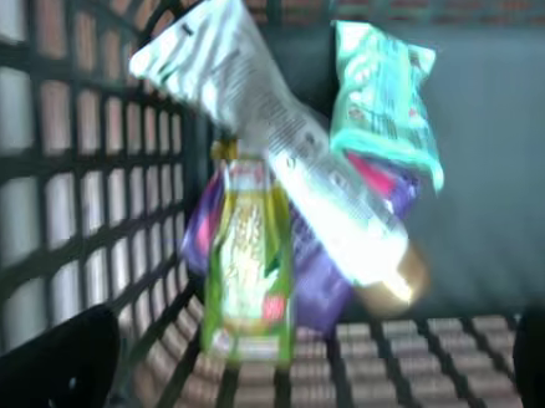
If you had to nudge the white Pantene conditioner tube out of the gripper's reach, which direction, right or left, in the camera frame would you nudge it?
left
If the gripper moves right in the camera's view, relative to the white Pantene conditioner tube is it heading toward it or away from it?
away from it
